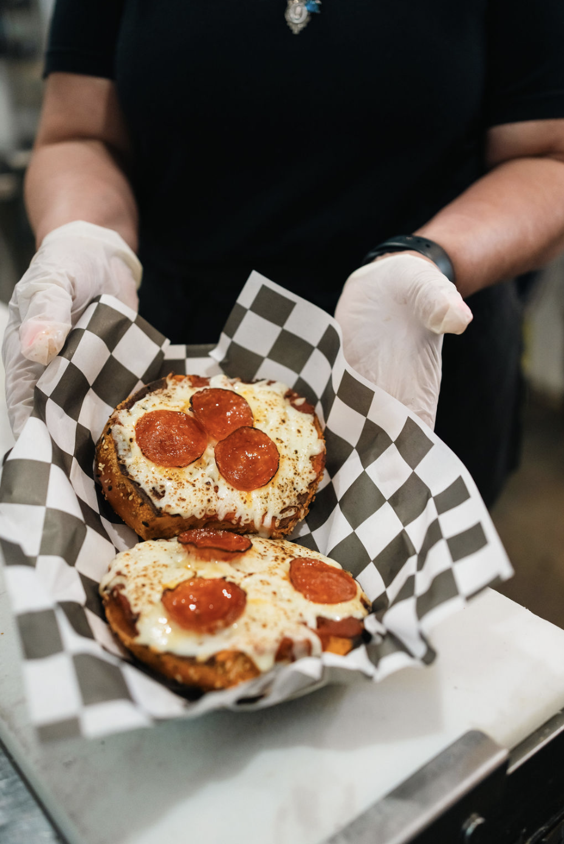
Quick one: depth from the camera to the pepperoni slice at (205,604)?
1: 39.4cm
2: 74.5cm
1

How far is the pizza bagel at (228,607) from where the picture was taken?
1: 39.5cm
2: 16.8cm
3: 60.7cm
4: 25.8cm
1

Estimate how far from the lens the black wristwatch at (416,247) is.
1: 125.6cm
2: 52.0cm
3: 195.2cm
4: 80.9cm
2

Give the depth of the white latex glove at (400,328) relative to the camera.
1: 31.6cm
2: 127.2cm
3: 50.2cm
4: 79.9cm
3

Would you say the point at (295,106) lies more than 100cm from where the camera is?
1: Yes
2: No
2

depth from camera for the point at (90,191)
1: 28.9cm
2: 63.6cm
2

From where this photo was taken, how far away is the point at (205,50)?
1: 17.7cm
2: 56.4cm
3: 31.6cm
2

